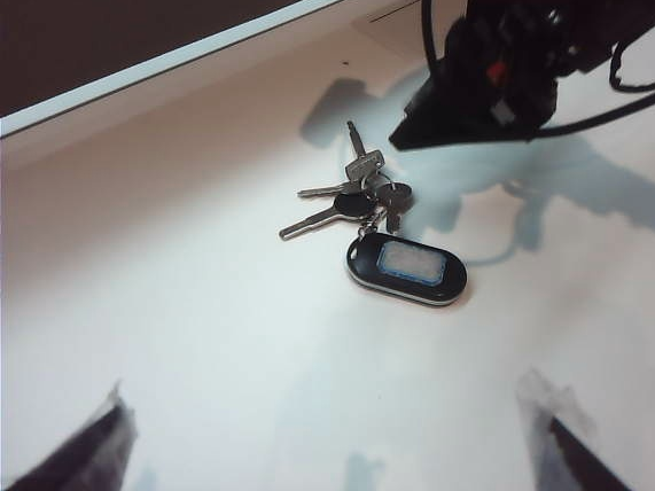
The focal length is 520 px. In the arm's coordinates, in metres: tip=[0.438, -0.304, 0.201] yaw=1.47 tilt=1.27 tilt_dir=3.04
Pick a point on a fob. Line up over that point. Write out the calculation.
Fob: at (388, 264)
Where the gripper would land: below the picture
Offset right in the picture ≈ 0.014 m
Offset up in the picture ≈ 0.145 m
Picture right, in the arm's axes = (cos(yaw), sin(yaw)) = (cos(1.47), sin(1.47)) = (0.101, 0.995)
Picture up, in the arm's axes = (-sin(yaw), cos(yaw)) = (-0.995, 0.101)
Move = offset right × picture right + offset up × picture up = 0.014 × (0.101, 0.995) + 0.145 × (-0.995, 0.101) = (-0.143, 0.029) m
Target = tip + move = (0.438, -0.304) + (-0.143, 0.029) = (0.295, -0.275) m
Length of the move = √((-0.143)² + 0.029²) = 0.146 m
Lined up already (within 0.02 m)? 0.146 ≥ 0.02, so no
